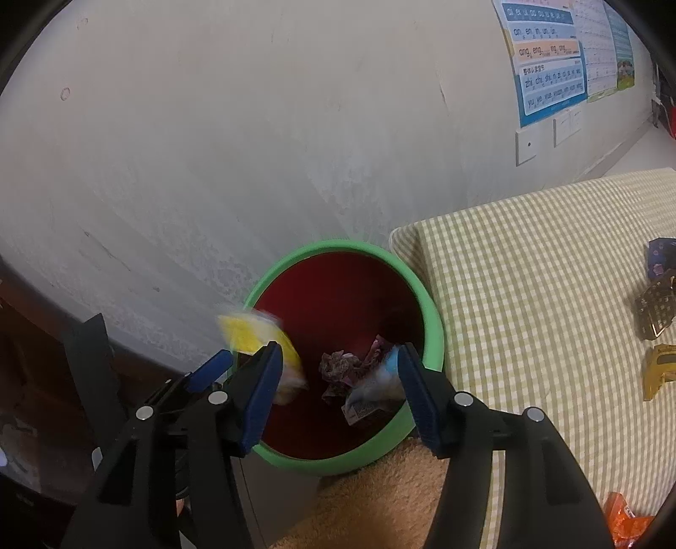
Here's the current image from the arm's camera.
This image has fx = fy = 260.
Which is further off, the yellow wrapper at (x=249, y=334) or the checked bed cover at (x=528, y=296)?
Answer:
The yellow wrapper.
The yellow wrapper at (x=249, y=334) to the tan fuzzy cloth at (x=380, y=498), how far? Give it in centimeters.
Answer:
I'd say 21 centimeters.
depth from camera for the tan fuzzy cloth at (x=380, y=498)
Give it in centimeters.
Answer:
The depth is 13 centimeters.
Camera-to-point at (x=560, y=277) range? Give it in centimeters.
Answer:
18 centimeters.
